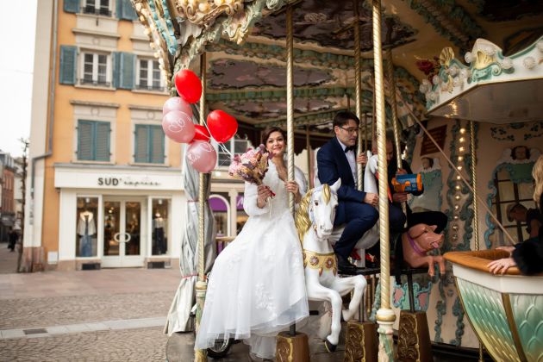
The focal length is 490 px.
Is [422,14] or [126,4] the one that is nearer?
[422,14]

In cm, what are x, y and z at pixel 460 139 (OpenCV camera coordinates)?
(225, -50, 581)

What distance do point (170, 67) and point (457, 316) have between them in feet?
15.1

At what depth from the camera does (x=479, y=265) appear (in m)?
3.02

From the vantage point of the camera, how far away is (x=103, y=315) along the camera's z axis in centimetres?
940

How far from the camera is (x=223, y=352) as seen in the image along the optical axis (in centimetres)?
536

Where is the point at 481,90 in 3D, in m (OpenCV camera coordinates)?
(1.55, -0.67, 3.59)

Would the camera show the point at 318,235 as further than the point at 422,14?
No

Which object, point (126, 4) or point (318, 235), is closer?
point (318, 235)

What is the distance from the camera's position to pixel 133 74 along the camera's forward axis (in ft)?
66.1

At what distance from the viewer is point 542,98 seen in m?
3.97

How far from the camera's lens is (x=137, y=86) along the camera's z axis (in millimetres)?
20234

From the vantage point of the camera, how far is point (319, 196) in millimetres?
3930

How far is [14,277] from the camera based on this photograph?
53.3ft

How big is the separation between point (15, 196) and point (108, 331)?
245 feet

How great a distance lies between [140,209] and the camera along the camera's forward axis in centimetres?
2030

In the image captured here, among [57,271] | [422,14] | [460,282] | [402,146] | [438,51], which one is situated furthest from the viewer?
[57,271]

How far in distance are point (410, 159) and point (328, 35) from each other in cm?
207

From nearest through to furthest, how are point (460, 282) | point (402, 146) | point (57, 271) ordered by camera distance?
point (460, 282) < point (402, 146) < point (57, 271)

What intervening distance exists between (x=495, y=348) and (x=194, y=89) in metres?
3.72

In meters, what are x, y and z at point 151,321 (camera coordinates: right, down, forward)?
(-2.18, 2.54, 8.84)

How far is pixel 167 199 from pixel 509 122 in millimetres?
16845

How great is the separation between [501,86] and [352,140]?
1.40 metres
